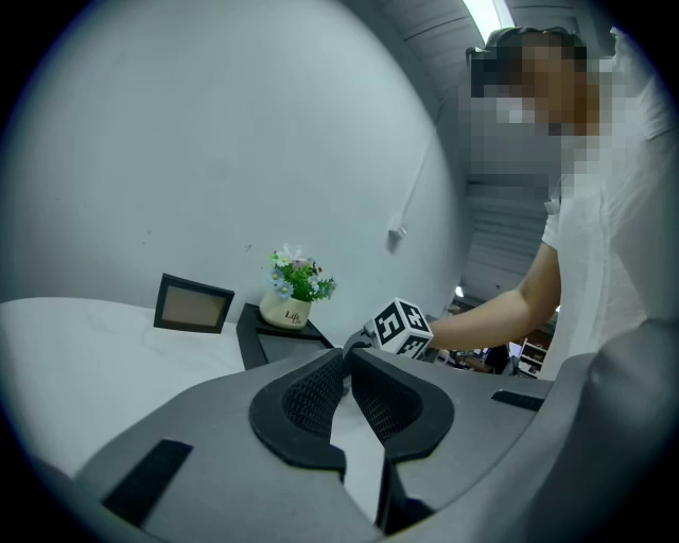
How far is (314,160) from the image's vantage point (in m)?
0.421

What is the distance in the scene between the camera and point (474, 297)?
3.748 metres

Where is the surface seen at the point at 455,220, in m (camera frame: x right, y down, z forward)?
(1.075, -0.485, 1.302)

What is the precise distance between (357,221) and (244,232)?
38.4 cm

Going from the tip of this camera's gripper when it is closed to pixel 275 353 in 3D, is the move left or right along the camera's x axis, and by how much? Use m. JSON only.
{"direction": "left", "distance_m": 0.135}

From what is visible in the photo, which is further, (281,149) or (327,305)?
(327,305)

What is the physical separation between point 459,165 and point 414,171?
37.76 inches

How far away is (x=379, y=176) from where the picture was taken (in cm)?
59.0

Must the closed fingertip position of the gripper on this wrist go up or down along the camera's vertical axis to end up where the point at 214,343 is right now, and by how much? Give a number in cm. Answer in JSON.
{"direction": "down", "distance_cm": 10.5}

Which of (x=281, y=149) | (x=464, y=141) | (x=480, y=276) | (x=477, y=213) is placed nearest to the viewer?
(x=281, y=149)

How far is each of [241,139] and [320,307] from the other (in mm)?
572

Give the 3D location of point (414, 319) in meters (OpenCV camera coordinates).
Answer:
(0.108, 0.073, 0.224)

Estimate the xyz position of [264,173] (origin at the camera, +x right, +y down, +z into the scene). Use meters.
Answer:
(-0.200, -0.253, 0.354)

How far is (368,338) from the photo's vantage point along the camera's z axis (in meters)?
0.289

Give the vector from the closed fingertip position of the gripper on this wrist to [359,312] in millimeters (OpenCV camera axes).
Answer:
(71, 141, 628)

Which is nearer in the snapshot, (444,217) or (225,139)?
(225,139)

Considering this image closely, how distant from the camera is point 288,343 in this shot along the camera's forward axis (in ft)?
1.096

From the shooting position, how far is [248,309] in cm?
35.7

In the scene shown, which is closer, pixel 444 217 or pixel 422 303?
pixel 444 217

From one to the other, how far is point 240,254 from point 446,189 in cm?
136.6

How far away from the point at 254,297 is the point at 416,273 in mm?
948

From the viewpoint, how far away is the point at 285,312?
351 mm

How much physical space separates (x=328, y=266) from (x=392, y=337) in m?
0.378

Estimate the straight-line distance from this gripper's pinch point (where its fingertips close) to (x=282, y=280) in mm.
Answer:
249

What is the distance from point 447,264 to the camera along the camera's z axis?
1422 mm

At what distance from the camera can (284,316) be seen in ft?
1.152

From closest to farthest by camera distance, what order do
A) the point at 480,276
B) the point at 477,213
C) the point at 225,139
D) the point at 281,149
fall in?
the point at 225,139, the point at 281,149, the point at 477,213, the point at 480,276
